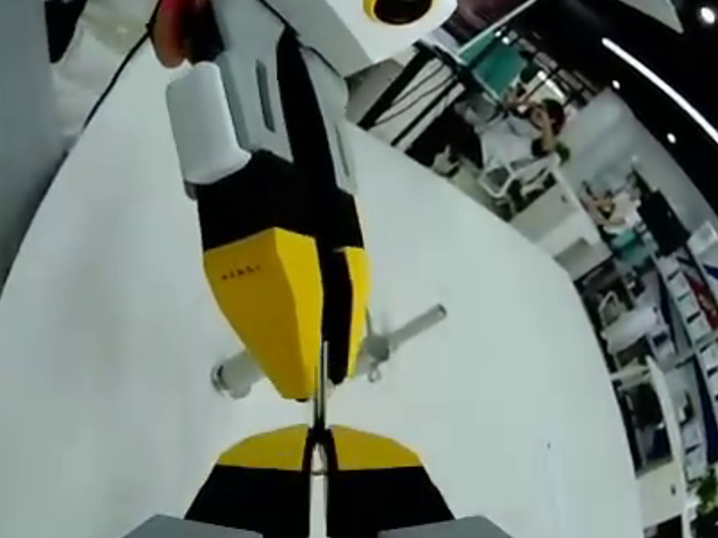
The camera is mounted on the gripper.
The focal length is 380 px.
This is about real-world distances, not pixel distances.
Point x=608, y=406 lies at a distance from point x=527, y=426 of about 513 millimetres.
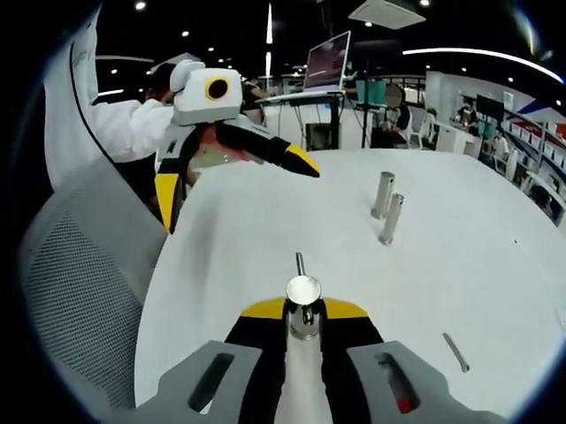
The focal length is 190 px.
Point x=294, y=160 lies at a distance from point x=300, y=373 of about 204 millimetres.
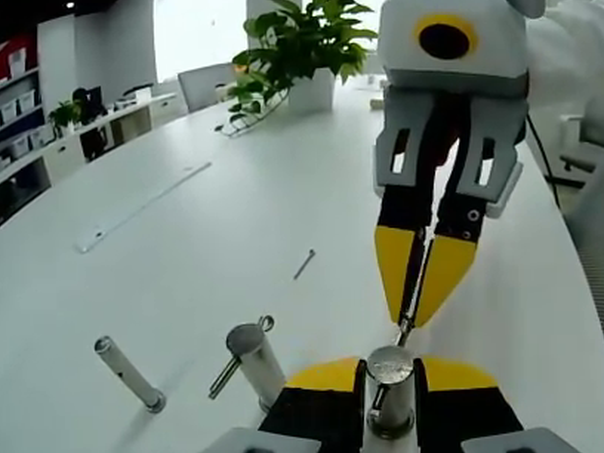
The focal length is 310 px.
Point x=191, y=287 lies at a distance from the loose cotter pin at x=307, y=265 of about 112 millimetres.
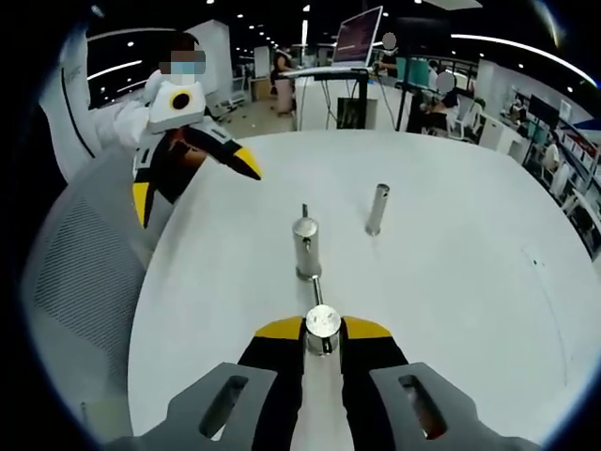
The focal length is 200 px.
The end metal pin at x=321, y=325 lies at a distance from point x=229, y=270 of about 132 millimetres.
